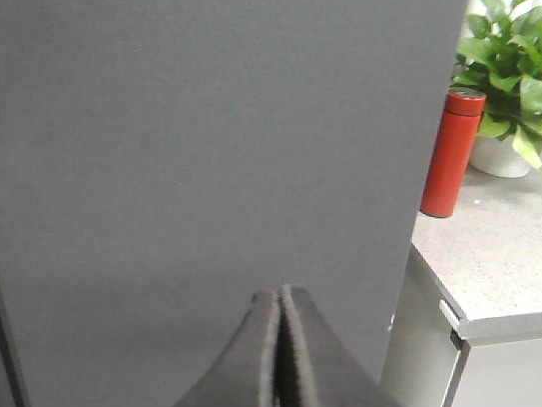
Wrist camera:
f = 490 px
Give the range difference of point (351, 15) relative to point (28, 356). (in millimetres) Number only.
-115
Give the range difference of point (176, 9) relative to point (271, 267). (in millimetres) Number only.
-156
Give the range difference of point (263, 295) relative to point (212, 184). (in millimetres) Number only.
-384
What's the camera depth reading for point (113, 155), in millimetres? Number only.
456
